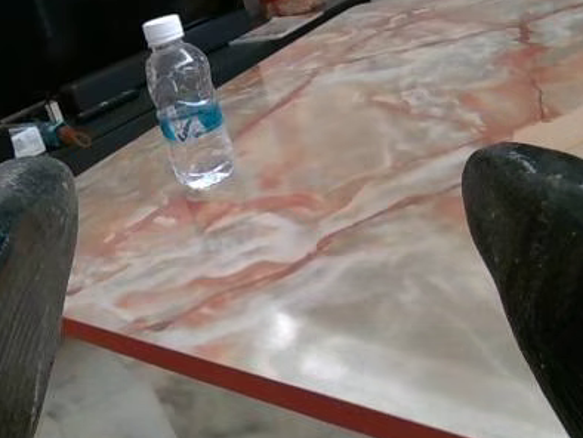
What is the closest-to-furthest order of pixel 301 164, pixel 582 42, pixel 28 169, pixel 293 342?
pixel 28 169 < pixel 293 342 < pixel 301 164 < pixel 582 42

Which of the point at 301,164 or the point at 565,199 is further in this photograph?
the point at 301,164

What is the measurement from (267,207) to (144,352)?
0.146 m

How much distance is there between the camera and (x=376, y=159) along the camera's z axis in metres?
0.452

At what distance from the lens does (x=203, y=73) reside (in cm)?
48.6

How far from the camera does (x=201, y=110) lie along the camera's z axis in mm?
482

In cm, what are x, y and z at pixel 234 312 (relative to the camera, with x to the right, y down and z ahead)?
(-3.2, 5.0, 31.6)

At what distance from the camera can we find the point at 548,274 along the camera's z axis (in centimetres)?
7.9

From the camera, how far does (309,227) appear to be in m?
0.381

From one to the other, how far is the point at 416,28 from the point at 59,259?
2.637 feet

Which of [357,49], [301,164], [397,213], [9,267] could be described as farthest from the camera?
[357,49]

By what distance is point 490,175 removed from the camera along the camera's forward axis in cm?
9.4

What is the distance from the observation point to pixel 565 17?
0.680 metres

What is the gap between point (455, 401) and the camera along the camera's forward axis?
0.229 m

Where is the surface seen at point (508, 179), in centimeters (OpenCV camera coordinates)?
(3.0, -0.6, 8.8)

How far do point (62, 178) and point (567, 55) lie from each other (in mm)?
563

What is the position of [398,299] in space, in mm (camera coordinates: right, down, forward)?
(50, 38, 292)

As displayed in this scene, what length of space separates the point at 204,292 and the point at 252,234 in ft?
0.209

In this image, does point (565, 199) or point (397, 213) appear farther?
point (397, 213)

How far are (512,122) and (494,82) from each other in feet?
0.348

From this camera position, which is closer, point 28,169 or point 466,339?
point 28,169

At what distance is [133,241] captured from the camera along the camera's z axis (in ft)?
1.390

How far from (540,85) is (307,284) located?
0.302 m
